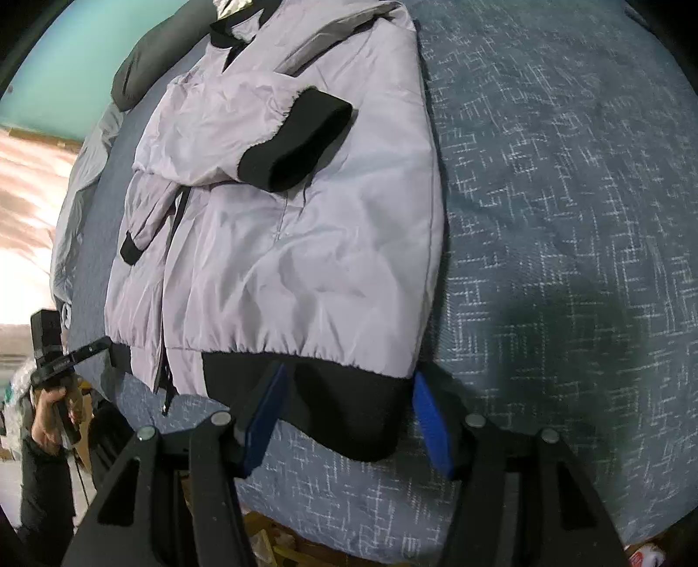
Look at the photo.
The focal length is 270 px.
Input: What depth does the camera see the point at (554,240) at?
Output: The depth is 9.2 cm.
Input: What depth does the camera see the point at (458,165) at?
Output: The depth is 12.2 cm.
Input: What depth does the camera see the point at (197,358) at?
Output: The depth is 16.6 cm.
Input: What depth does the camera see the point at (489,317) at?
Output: The depth is 10.5 cm.
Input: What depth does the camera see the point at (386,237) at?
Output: The depth is 11.6 cm.
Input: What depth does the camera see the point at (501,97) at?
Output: The depth is 10.8 cm.
